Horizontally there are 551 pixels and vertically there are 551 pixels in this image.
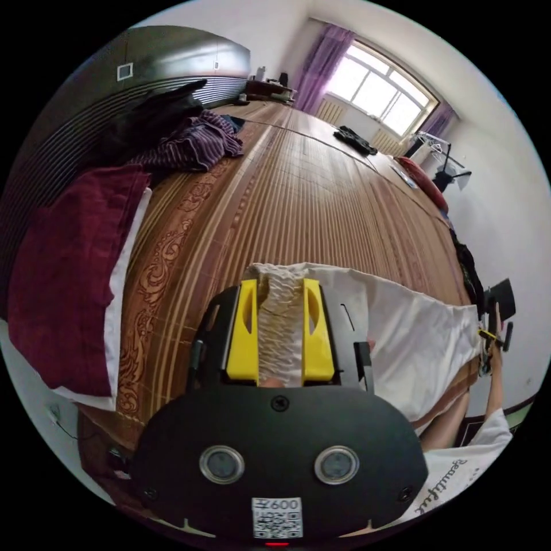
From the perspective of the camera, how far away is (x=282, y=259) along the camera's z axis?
0.36 metres

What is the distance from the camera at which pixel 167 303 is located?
24.8 centimetres

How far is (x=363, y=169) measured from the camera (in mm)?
802

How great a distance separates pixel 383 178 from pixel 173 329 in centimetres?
139.3

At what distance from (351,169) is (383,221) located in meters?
0.39

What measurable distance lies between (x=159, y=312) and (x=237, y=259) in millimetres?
183

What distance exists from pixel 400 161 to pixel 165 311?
2696 mm

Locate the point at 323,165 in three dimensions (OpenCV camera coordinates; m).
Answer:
(0.210, -0.540, 0.632)

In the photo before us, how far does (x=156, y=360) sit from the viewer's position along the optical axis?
20.4 centimetres

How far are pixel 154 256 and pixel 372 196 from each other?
2.935 feet

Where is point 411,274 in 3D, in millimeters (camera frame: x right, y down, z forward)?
(517, -24, 511)

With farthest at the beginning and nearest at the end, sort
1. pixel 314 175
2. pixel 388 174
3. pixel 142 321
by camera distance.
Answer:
pixel 388 174 → pixel 314 175 → pixel 142 321

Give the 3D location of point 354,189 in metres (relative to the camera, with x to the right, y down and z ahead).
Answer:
(0.343, -0.418, 0.625)

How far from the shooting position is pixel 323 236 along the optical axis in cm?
43.0

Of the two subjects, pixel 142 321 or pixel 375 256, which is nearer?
pixel 142 321

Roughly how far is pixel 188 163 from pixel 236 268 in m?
0.40

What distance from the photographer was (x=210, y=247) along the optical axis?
0.32 m

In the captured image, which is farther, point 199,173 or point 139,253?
point 199,173

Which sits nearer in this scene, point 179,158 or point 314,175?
point 179,158

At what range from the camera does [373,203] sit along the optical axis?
2.066 ft

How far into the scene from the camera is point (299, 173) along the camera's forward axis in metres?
0.54

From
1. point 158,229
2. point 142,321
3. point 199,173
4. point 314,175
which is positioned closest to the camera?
point 142,321

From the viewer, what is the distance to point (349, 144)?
1.03 m
